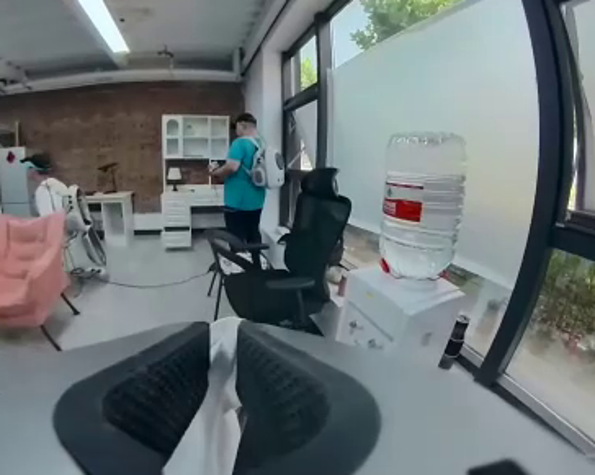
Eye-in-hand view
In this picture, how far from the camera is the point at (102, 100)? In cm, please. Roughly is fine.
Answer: It's about 272 cm away.
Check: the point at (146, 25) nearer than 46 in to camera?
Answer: No
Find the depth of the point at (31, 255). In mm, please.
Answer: Roughly 1187 mm.
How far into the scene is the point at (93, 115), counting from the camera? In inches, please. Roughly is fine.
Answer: That's 108 in.
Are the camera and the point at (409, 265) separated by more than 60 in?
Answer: No
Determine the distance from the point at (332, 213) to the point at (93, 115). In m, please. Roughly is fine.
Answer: ~4.06 m
